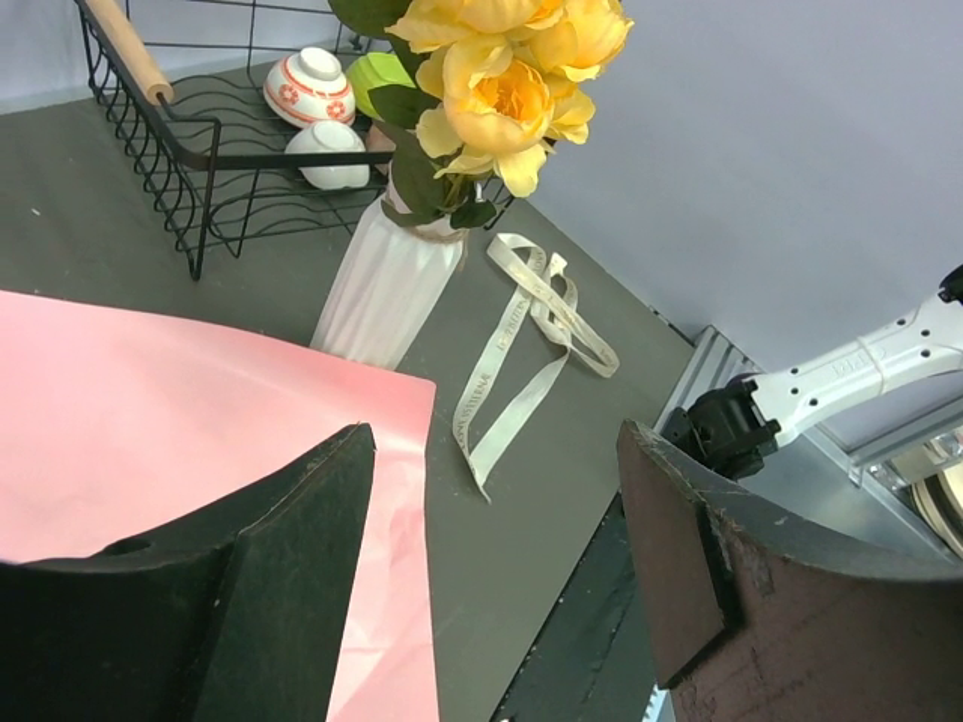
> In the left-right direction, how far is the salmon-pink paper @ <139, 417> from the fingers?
Left by 0.281 metres
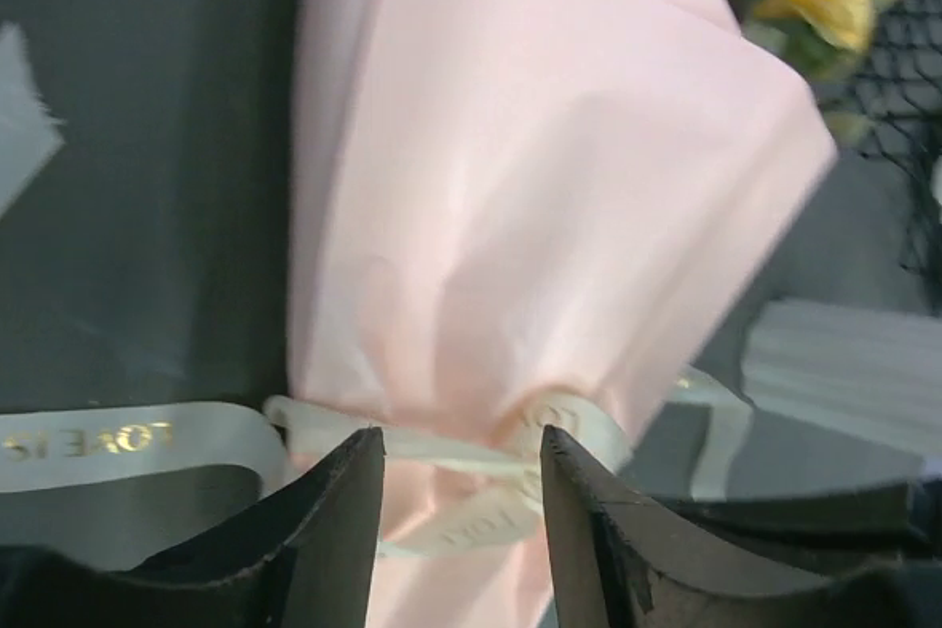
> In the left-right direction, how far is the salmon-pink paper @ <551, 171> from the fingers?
Right by 0.030 metres
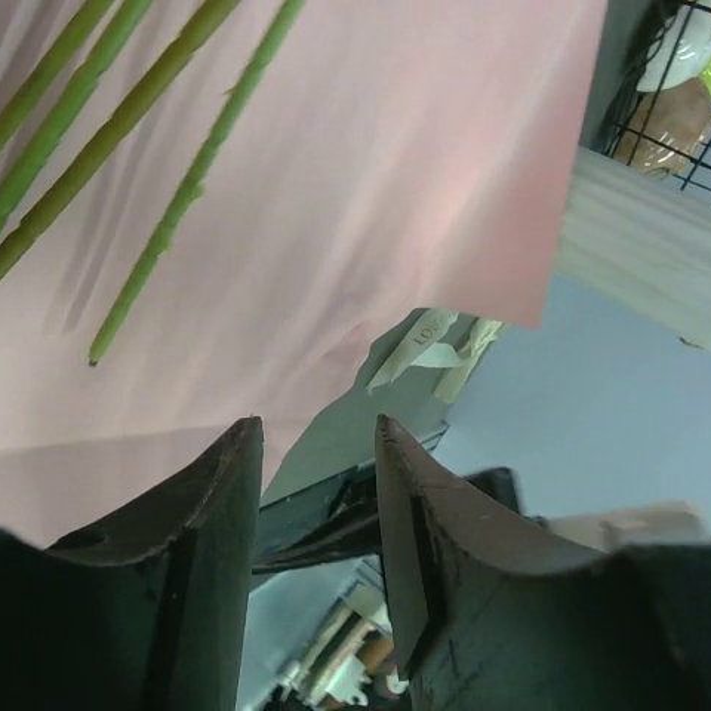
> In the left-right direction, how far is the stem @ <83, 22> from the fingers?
Left by 0.050 metres
